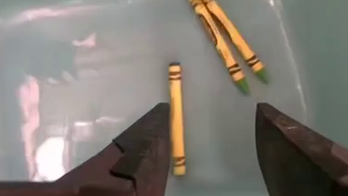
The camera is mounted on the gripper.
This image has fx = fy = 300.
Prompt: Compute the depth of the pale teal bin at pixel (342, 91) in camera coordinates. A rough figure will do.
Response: about 8 inches

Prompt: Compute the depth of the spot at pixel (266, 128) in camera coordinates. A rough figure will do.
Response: about 4 inches

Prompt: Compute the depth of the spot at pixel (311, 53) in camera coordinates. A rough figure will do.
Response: about 9 inches

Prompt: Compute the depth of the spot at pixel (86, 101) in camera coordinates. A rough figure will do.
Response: about 9 inches

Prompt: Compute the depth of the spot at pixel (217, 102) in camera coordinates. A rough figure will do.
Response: about 9 inches

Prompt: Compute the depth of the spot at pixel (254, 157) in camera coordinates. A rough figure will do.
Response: about 9 inches

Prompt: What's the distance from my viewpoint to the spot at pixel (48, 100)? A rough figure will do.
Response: about 9 inches

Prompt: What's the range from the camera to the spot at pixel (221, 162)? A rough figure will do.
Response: about 9 inches

